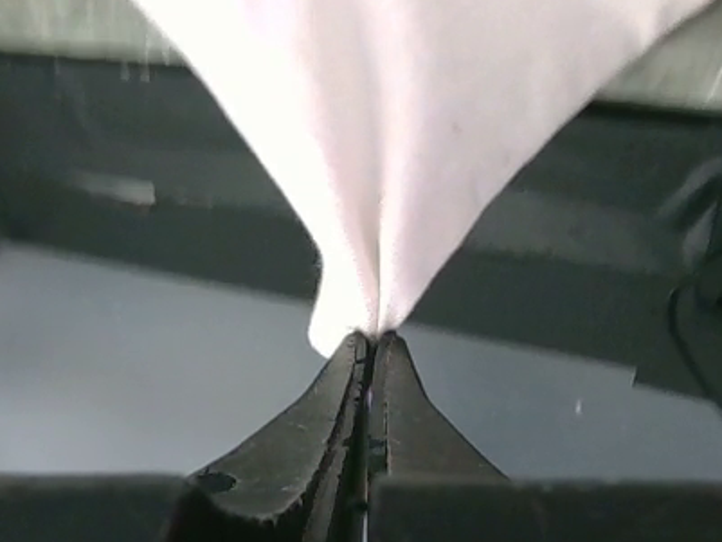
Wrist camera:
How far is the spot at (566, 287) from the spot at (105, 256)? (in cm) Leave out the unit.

25.9

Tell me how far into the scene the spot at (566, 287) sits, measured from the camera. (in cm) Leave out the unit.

29.7

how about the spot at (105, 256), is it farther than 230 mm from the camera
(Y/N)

Y.

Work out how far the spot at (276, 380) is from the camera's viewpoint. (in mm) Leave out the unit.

415

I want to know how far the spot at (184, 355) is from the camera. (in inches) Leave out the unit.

17.3

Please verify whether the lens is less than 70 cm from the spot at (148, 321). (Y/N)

Y.

